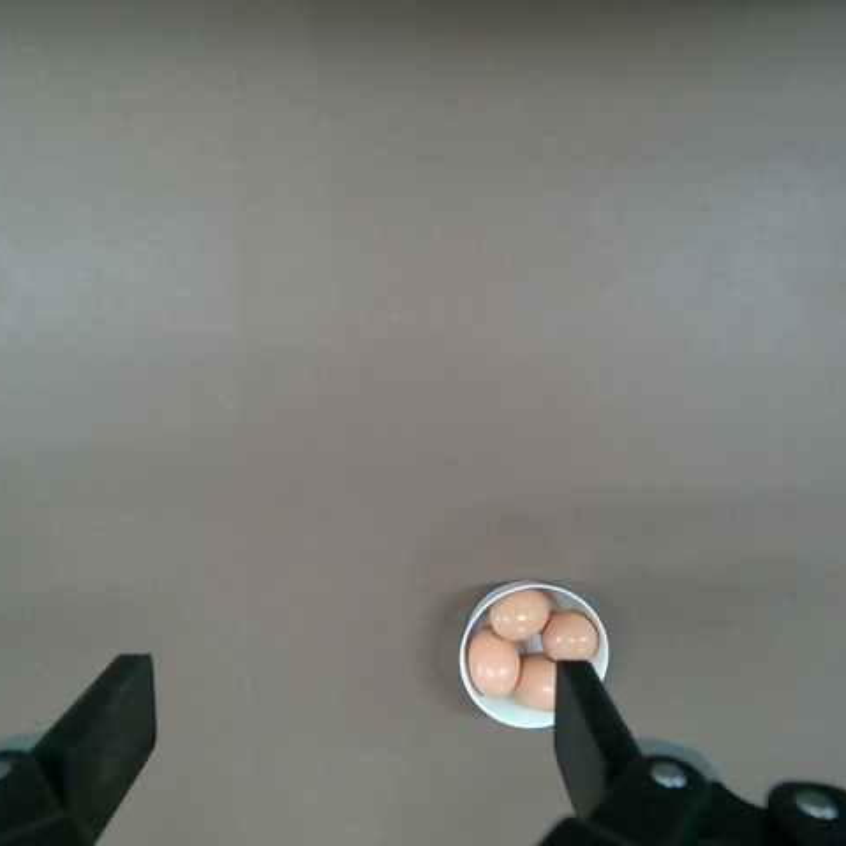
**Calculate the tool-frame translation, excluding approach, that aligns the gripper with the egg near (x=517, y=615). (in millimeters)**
Right 100 millimetres, down 129 millimetres.

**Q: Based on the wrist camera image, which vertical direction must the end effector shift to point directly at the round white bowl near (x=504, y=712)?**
Down.

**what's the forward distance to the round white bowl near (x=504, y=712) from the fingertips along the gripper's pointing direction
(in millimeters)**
351 millimetres.

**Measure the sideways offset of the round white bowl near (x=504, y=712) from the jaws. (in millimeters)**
Right 92 millimetres.

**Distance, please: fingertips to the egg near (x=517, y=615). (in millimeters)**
387 millimetres.

